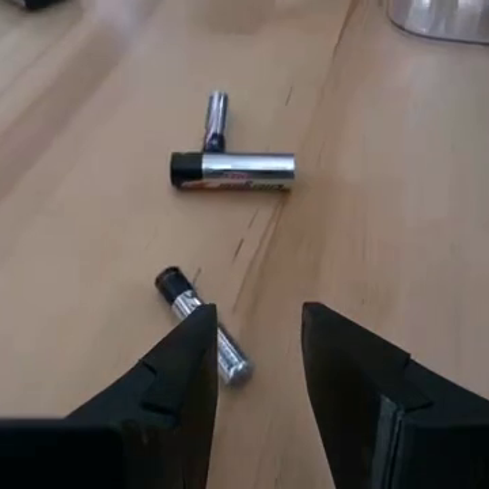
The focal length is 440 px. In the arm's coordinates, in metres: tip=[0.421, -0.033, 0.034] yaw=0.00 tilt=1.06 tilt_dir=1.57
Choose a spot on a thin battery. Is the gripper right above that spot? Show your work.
Thin battery: at (231, 359)
Where the gripper would land: (247, 369)
Error right in the image ≈ -0.005 m
Error up in the image ≈ 0.002 m
Image right, in the arm's axes = (cos(yaw), sin(yaw)) = (cos(0.00), sin(0.00)) = (1.000, 0.000)
Image up, in the arm's axes = (-sin(yaw), cos(yaw)) = (0.000, 1.000)
Move = error right · image right + error up · image up = -0.005 · (1.000, 0.000) + 0.002 · (0.000, 1.000) = (-0.005, 0.002) m
Target = tip + move = (0.421, -0.033) + (-0.005, 0.002) = (0.416, -0.031) m
Distance to move = √((-0.005)² + 0.002²) = 0.005 m
Lined up (within 0.02 m)? 0.005 < 0.02, so yes
